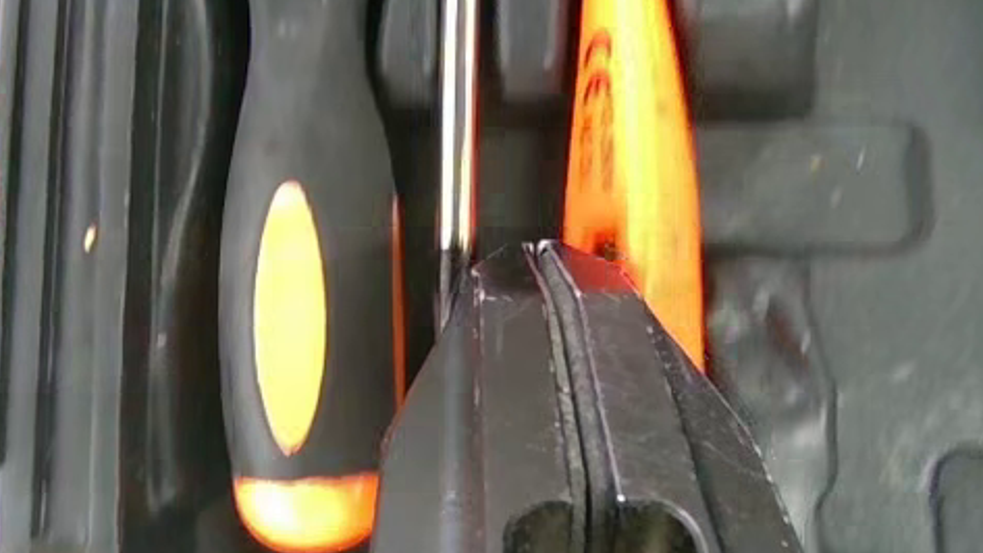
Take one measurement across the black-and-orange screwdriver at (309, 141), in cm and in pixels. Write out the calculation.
True size ≈ 1.9 cm
Opposite edges: (233, 145), (385, 139)
Size in the image = √((385 − 233)² + (145 − 139)²) = 152 px
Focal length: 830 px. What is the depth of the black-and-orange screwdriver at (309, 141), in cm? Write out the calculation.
Distance from the camera = focal length × true size / size in the image = 830 × 1.9 / 152 = 10.4 cm
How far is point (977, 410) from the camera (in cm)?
10.8
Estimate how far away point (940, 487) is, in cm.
10.8
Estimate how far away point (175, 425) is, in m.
0.107
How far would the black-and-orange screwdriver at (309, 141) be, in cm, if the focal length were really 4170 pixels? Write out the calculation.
Distance from the camera = focal length × true size / size in the image = 4170 × 1.9 / 152 = 52.1 cm
